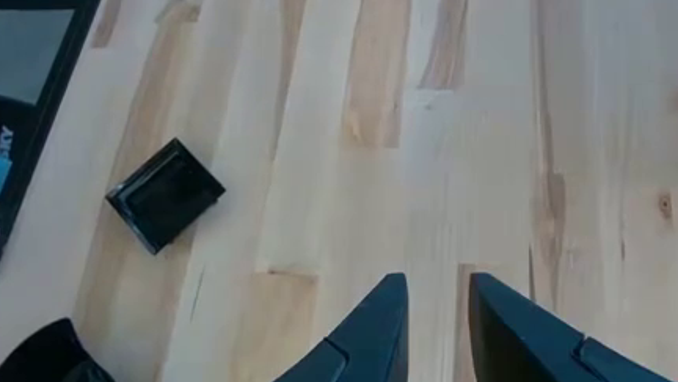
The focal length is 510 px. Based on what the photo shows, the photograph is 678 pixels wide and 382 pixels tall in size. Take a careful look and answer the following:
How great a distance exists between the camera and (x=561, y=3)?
0.373m

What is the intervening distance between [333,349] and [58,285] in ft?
1.144

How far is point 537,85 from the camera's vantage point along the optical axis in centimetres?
34.8

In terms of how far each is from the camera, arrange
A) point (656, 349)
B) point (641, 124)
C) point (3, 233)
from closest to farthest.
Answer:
1. point (656, 349)
2. point (641, 124)
3. point (3, 233)

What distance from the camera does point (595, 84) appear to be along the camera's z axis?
1.112 ft

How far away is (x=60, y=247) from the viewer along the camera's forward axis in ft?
1.232

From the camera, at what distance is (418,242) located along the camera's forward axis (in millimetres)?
319

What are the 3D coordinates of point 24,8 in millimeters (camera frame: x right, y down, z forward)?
(-1013, -589, 1812)

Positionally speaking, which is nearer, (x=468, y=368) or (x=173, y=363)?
(x=468, y=368)

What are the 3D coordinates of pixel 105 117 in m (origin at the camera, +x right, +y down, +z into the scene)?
(-0.177, -0.056, 0.419)

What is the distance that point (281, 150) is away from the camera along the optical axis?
371 millimetres

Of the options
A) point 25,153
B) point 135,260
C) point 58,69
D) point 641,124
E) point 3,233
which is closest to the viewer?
point 641,124

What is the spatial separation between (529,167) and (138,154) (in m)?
0.280

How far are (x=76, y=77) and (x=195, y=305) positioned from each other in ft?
0.755

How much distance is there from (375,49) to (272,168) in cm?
12.0

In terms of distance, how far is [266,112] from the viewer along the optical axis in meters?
0.388

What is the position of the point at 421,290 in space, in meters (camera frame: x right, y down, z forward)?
(0.051, 0.060, 0.307)

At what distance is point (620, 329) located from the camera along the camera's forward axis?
270mm

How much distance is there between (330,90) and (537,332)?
32.7cm

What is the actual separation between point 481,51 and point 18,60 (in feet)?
5.723

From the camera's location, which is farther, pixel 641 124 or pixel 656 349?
pixel 641 124

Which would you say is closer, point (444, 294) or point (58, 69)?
point (444, 294)

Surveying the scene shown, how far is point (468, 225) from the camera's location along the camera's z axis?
317 millimetres
